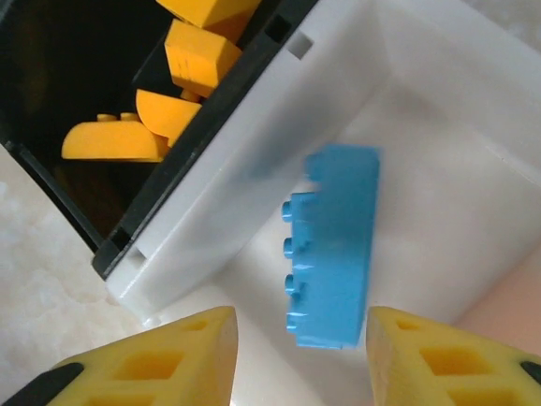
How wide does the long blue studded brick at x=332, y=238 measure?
about 37 millimetres
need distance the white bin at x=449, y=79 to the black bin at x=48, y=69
about 189 millimetres
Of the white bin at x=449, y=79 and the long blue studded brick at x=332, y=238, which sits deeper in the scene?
the long blue studded brick
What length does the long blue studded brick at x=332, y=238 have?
about 84 millimetres
